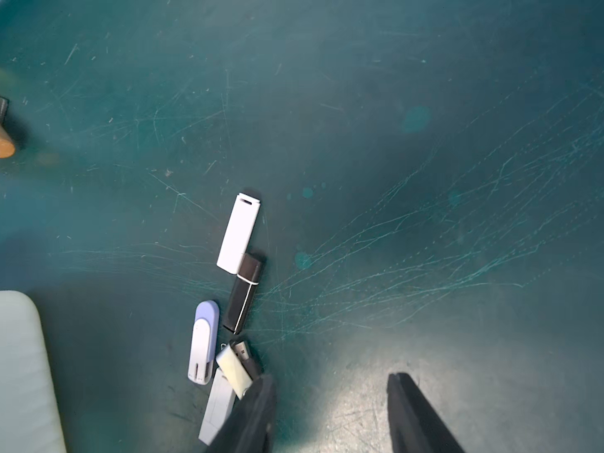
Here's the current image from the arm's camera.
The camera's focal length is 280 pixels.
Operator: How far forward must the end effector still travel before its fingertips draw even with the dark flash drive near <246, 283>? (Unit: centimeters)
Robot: Approx. 11.3 cm.
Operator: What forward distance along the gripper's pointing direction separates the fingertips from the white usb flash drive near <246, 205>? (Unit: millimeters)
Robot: Still 144 mm.
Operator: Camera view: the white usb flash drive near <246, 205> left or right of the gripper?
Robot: Going by the photo, left.
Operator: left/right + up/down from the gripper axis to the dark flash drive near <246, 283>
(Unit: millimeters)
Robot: The alignment correction needed for the dark flash drive near <246, 283> in the gripper's own frame is 61 mm to the left and 36 mm down.
